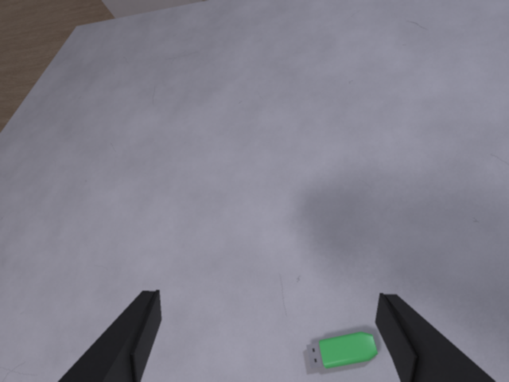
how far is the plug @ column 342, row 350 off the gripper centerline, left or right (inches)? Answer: 1.9 in right
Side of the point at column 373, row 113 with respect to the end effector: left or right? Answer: right
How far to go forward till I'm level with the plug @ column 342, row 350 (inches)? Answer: about 1.9 in
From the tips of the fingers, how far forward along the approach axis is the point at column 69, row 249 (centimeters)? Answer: about 20.7 cm
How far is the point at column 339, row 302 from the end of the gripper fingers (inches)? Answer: about 4.3 in
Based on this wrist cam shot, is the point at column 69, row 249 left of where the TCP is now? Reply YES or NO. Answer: YES
